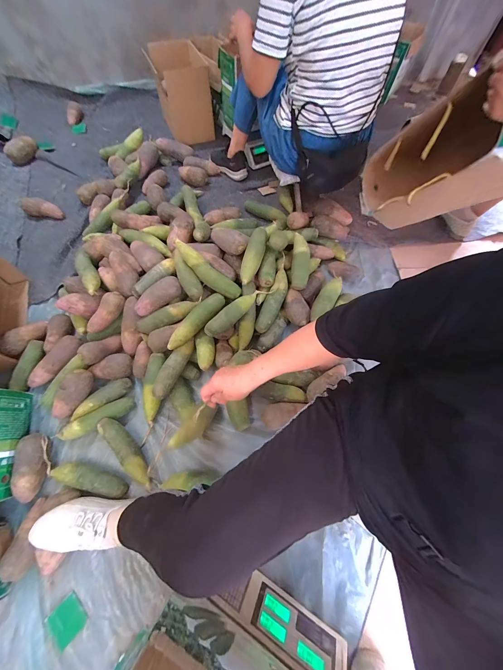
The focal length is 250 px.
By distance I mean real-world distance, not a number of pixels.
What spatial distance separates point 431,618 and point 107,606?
0.656 metres

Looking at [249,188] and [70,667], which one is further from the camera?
[249,188]

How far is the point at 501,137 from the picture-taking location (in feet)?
1.548

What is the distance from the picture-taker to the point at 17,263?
963 millimetres

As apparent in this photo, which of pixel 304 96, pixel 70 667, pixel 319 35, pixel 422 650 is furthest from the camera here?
pixel 304 96

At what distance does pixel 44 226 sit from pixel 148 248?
1.918 ft

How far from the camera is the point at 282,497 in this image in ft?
1.222

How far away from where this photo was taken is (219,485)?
37.4 cm

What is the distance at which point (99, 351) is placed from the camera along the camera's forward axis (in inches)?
29.51

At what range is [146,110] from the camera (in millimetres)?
1589

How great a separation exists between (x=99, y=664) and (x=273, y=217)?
1.397 m

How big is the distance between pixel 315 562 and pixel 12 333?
1.075m

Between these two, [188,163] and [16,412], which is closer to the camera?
[16,412]

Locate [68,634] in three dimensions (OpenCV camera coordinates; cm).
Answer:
(-39.5, 64.7, 54.7)

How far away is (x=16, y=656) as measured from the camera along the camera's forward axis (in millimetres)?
539

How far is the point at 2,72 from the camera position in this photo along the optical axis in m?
1.396

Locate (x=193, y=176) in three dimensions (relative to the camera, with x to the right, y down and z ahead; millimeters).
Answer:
(-267, -733, 1171)

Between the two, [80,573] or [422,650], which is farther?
[80,573]

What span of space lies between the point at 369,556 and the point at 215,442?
468 mm

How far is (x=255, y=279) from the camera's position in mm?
825

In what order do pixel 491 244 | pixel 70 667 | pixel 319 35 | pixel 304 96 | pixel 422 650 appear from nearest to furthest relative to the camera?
pixel 422 650 < pixel 70 667 < pixel 319 35 < pixel 304 96 < pixel 491 244

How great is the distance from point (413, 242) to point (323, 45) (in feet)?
2.578

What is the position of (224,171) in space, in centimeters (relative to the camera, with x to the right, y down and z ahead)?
(-13.7, -81.8, 126.7)
